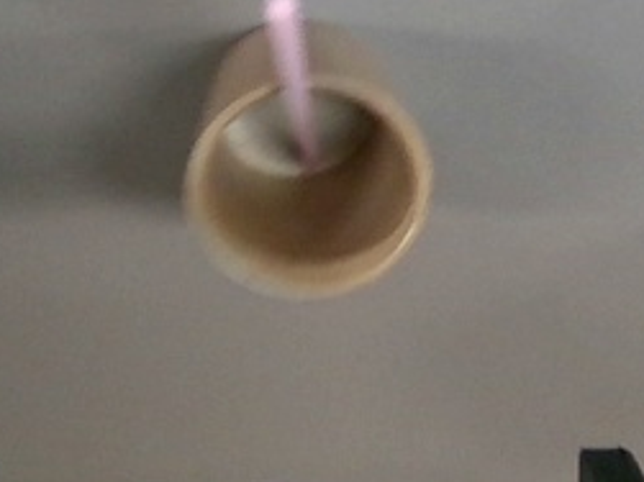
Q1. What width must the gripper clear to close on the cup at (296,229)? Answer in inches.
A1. roughly 3.2 in

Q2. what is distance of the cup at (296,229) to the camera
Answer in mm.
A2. roughly 403 mm

